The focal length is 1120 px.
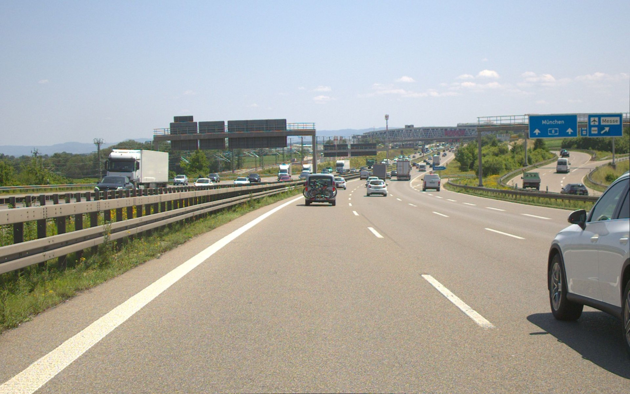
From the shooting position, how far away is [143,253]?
20.5m

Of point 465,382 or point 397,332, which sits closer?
point 465,382

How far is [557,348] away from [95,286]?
7.24 meters

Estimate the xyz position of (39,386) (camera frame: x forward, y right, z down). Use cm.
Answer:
(830, -202, 142)

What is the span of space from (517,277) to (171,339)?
8.79 meters

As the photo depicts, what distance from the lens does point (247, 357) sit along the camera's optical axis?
383 inches

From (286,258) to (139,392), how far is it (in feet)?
45.9

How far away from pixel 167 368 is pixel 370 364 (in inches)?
66.3

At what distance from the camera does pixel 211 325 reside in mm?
11747

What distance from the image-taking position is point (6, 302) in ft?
42.3

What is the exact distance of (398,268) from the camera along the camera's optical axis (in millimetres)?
19661

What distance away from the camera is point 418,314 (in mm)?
12930

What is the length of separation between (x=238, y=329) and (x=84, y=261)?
8.04 metres

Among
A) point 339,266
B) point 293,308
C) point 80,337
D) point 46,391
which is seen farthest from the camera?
point 339,266

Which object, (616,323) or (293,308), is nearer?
(616,323)

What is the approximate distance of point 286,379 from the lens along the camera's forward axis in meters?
8.60

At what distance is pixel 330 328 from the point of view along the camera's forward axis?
11.6 meters

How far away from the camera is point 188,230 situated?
3102 cm

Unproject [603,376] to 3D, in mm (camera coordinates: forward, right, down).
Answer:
(8939, 2311, 1450)

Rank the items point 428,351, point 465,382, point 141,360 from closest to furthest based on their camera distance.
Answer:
point 465,382, point 141,360, point 428,351

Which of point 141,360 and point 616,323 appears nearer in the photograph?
point 141,360

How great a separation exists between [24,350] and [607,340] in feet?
17.6

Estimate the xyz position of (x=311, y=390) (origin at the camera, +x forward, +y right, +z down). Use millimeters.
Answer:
(8237, -9, 1434)
